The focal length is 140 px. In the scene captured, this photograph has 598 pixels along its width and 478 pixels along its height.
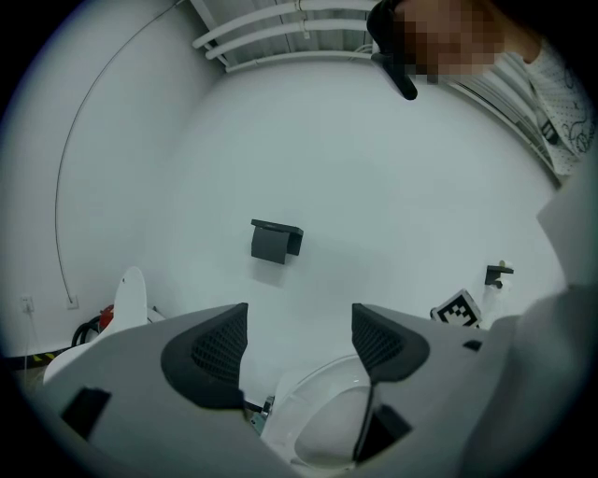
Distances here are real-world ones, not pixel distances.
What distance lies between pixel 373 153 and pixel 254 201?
0.568 meters

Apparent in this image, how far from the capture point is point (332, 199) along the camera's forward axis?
1.767ft

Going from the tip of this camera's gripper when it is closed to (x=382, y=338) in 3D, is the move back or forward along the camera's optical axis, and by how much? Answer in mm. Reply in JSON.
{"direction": "back", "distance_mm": 56}

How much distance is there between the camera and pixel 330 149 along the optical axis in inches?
22.10

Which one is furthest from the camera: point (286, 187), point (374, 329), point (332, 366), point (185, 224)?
point (185, 224)

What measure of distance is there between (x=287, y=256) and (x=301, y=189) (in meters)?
0.277

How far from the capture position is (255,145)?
63.3cm

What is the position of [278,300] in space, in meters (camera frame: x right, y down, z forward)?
(-0.083, 0.254, 0.537)

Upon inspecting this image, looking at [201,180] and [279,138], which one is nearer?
[279,138]

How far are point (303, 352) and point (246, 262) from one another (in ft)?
1.493

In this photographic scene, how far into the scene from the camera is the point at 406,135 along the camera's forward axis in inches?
19.88

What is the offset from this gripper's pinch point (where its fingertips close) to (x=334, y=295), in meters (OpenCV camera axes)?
(0.122, 0.167, 0.393)

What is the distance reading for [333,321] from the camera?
492 mm

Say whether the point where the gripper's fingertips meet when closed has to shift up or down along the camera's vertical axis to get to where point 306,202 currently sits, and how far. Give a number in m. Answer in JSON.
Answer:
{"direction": "up", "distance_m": 0.195}

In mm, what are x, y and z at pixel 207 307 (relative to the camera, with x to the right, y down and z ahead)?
(-459, 353, 592)

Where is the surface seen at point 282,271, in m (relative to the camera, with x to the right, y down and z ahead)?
(-0.067, 0.134, 0.546)

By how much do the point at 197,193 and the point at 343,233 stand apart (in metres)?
0.785

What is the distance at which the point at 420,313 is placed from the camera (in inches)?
16.85

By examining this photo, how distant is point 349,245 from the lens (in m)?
0.511

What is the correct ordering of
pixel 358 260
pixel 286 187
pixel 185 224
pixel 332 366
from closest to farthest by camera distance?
1. pixel 332 366
2. pixel 358 260
3. pixel 286 187
4. pixel 185 224

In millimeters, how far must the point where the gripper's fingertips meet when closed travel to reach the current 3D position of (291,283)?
445

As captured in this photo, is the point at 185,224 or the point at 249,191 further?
the point at 185,224

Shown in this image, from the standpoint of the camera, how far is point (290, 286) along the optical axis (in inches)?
21.05

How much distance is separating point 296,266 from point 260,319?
286 mm

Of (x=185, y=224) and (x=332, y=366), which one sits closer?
(x=332, y=366)

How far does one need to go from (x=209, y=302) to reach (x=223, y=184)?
1.948 ft

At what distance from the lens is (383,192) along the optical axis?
0.505 metres
